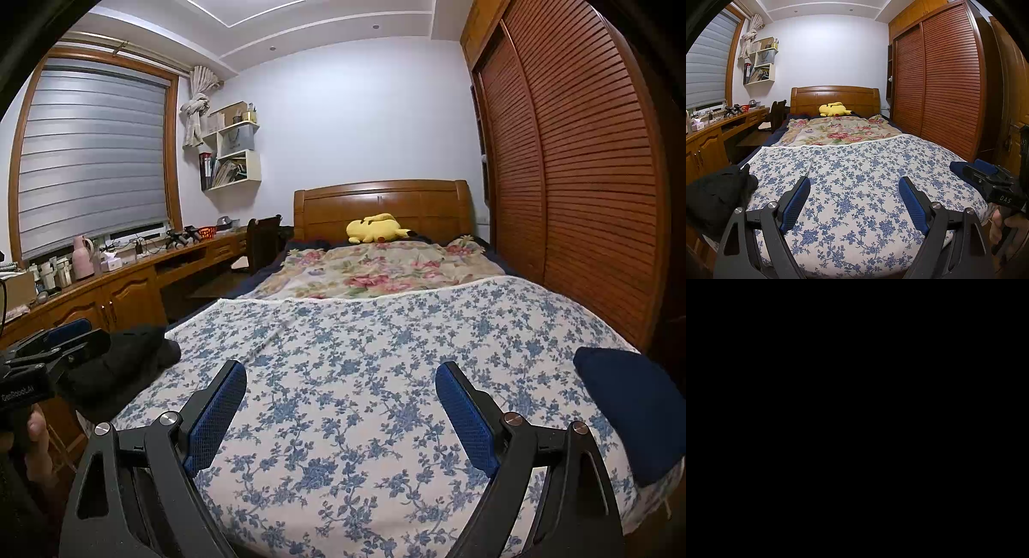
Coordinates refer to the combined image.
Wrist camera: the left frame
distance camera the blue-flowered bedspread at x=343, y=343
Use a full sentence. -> Looking through the camera, the blue-flowered bedspread at x=343, y=343 is about 70.5 cm away.
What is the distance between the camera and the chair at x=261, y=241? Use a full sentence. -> From where the picture was taken, the chair at x=261, y=241 is about 167.3 cm away.
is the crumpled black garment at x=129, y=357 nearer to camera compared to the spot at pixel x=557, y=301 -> yes
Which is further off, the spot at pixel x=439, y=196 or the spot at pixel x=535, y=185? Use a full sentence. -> Between the spot at pixel x=439, y=196 and the spot at pixel x=535, y=185, the one lying at greater depth is the spot at pixel x=439, y=196.
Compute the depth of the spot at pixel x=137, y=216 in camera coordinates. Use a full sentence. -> The photo places the spot at pixel x=137, y=216 at a depth of 152.2 cm.
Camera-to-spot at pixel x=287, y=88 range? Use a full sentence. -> The distance between the lens and the spot at pixel x=287, y=88 is 191.6 cm.
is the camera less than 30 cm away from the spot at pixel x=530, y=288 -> no
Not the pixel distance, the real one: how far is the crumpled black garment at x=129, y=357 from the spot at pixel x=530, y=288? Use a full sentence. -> The actual distance between the crumpled black garment at x=129, y=357 and the spot at pixel x=530, y=288 is close to 120.4 cm.
